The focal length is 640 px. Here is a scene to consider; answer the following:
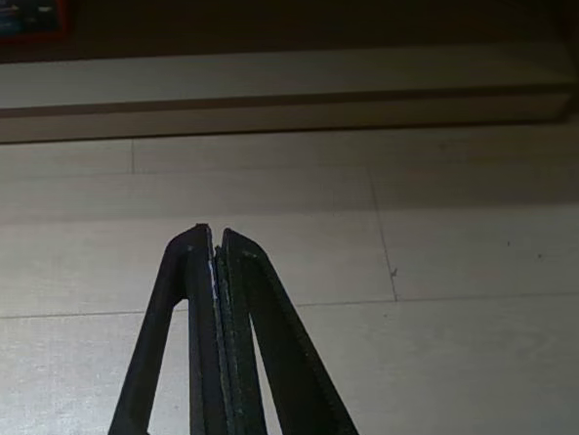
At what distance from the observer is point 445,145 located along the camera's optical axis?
2.975 feet

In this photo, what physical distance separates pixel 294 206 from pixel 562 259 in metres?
0.327

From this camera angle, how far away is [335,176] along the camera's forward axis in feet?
2.812

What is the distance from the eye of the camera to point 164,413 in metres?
0.636

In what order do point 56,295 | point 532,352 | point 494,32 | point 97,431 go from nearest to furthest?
point 97,431 → point 56,295 → point 532,352 → point 494,32

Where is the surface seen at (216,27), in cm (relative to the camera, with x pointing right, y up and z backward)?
(-9.9, 24.7, -85.4)

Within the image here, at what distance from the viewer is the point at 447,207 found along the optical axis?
858 mm

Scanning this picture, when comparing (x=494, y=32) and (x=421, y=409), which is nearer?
(x=421, y=409)

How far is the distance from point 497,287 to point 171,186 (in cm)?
41.2

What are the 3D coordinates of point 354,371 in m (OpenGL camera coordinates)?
(0.071, -0.173, -0.728)

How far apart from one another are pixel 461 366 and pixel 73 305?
0.447 meters

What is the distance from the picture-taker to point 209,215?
2.564 feet

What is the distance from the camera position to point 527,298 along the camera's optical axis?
0.811 metres

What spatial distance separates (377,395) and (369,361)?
3.9 centimetres

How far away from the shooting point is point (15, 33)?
78.2 cm

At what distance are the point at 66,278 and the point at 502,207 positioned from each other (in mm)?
549

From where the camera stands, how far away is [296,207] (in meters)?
0.825

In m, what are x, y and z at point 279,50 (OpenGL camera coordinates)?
(-0.017, 0.213, -0.850)

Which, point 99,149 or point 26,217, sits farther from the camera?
point 99,149

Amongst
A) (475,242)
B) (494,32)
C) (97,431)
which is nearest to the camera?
(97,431)

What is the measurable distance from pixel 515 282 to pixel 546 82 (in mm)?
254

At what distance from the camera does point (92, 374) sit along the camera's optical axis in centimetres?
67.2

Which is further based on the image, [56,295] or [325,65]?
[325,65]
